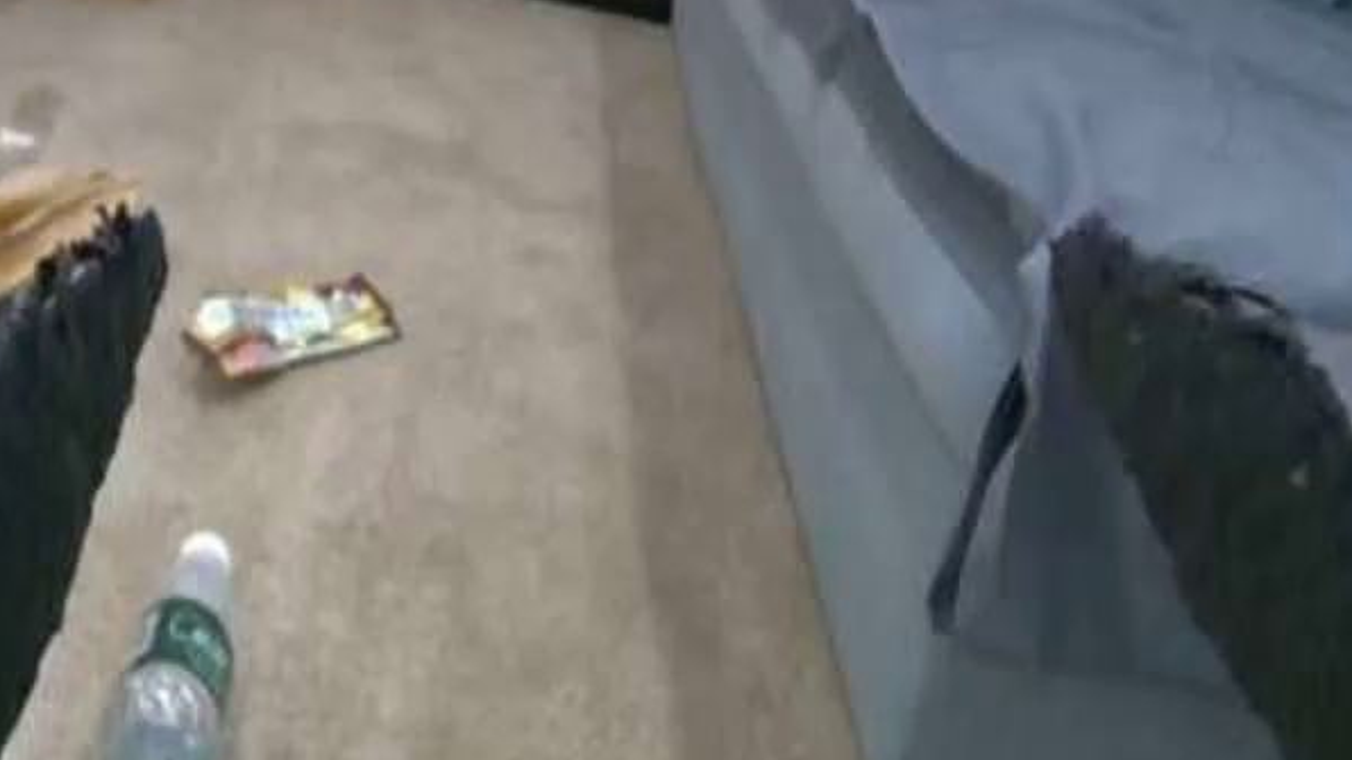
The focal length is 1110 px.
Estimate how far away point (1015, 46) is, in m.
0.70
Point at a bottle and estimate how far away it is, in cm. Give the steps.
Location: (173, 699)
Edge pixels: (126, 671), (230, 685)
Apparent size = √((230 − 126)² + (685 − 671)²) = 105 px
Real size ≈ 5.3 cm
Distance = focal length × real size / apparent size = 1110 × 5.3 / 105 = 56.0 cm
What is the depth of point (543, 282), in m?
1.11
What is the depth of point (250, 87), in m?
1.40
